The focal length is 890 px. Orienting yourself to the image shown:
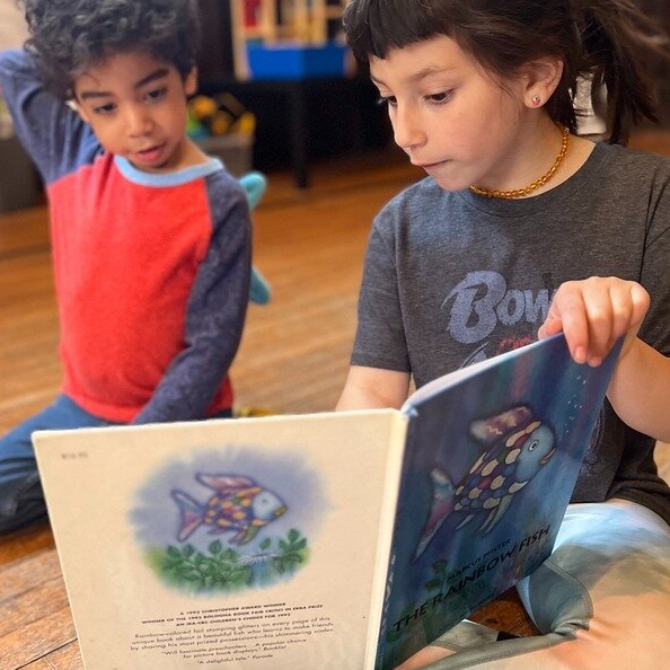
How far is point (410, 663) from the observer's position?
77cm

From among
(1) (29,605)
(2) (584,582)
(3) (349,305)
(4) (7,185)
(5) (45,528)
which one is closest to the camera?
(2) (584,582)

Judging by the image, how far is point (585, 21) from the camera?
82 cm

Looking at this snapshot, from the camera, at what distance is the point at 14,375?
1.64 m

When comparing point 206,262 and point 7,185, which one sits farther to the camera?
point 7,185

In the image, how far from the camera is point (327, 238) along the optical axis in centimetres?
266

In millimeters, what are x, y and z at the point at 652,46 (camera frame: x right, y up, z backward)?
(314, 285, -896)

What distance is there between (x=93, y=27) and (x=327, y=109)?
11.2 feet

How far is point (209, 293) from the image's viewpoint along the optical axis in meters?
1.11

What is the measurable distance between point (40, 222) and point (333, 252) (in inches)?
47.2

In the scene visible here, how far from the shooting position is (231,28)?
3.95 meters

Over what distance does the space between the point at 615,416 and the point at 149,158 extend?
0.61 meters

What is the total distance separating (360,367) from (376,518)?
0.31 m

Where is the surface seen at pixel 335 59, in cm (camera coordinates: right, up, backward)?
(0, 109, -355)

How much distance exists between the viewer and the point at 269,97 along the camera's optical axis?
412 cm

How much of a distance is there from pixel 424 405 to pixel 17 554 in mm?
708

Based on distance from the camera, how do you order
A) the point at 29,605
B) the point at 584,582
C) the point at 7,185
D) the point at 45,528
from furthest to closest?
the point at 7,185 > the point at 45,528 > the point at 29,605 > the point at 584,582

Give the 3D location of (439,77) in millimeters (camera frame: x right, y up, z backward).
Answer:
(86, 212, -738)

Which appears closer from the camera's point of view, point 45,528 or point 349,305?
point 45,528

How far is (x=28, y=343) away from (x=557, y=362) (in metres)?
1.41

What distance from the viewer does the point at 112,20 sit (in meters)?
1.01

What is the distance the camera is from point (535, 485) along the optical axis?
2.32 feet

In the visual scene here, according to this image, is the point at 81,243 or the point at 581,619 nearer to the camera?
the point at 581,619
